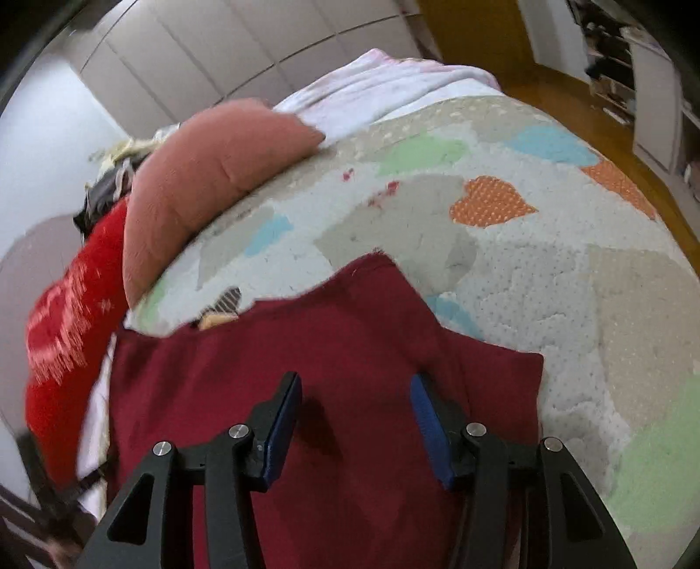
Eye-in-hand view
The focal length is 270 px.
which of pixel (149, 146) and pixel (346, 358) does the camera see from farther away Pixel (149, 146).
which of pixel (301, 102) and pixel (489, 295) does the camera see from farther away Pixel (301, 102).
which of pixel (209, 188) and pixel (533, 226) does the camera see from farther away Pixel (209, 188).
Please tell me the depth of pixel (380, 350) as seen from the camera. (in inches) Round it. 5 in.
